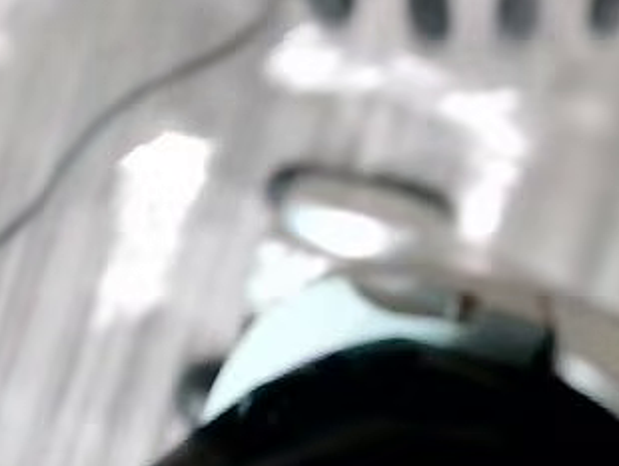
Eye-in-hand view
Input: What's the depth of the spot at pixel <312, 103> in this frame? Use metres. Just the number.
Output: 0.571
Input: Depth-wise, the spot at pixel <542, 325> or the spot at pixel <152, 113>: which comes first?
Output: spot at pixel <542, 325>
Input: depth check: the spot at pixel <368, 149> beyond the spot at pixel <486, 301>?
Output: Yes
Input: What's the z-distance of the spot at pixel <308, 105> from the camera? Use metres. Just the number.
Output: 0.572
